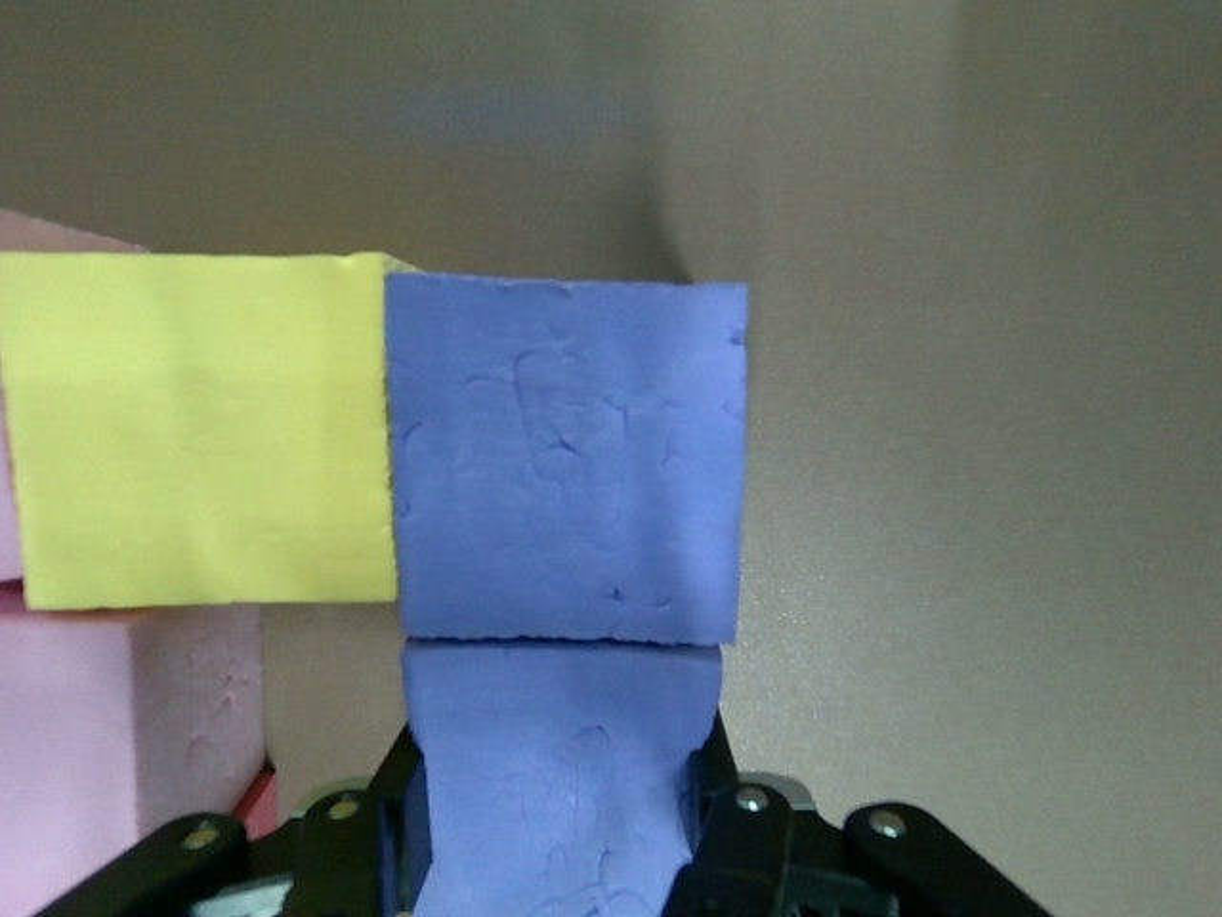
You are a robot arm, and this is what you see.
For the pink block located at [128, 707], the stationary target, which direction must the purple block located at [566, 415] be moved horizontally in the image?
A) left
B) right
A
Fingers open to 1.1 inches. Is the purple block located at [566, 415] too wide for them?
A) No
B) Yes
B
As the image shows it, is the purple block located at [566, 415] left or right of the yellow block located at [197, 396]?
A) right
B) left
A
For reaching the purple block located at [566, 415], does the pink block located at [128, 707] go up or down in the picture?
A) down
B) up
B
